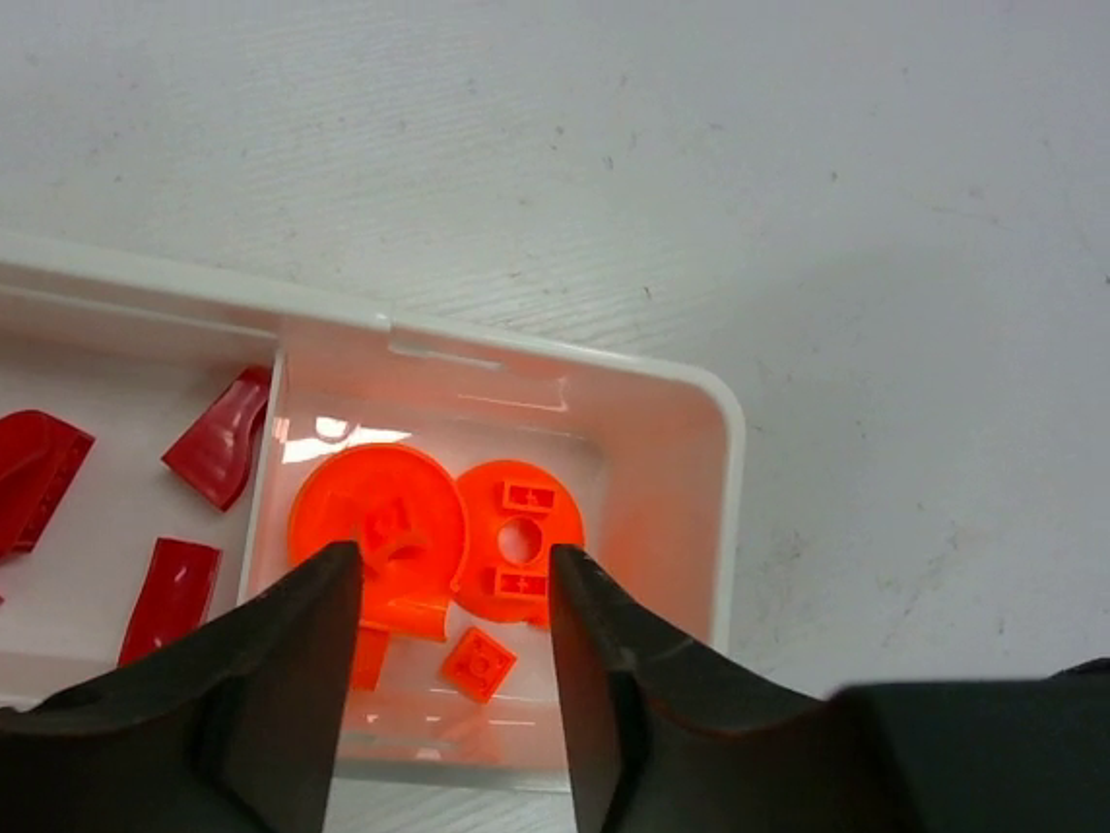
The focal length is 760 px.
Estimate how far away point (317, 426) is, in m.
0.212
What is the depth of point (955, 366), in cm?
27.2
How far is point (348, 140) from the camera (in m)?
0.227
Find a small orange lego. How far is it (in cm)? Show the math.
Location: (478, 665)
Edge pixels: (461, 689), (494, 641)
Apparent span = sqrt((494 - 461)^2 + (689 - 641)^2) = 58 px
Real span ≈ 1.6 cm
Depth = focal length * real span / apparent span = 760 * 1.6 / 58 = 21.0 cm
